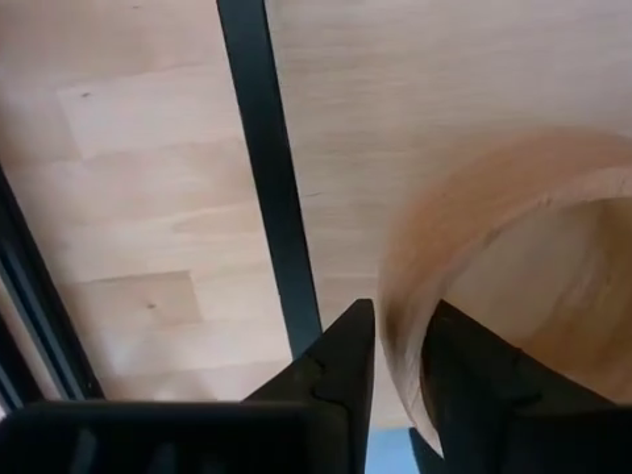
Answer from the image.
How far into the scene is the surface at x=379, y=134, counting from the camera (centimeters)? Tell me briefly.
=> Along the camera's viewing axis, the surface at x=379, y=134 is 14.5 centimeters out.
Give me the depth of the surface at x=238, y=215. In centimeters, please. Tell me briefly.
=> Relative to the camera, the surface at x=238, y=215 sits at a depth of 31.6 centimeters.
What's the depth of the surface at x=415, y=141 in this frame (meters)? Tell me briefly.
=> Measured from the camera, the surface at x=415, y=141 is 0.145 meters away.
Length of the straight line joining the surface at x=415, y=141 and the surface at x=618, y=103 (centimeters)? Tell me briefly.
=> The surface at x=415, y=141 and the surface at x=618, y=103 sit about 6.8 centimeters from each other.
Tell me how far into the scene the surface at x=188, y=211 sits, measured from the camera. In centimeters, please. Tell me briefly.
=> The surface at x=188, y=211 has a depth from the camera of 31.8 centimeters.
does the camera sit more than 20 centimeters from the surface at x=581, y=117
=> nope
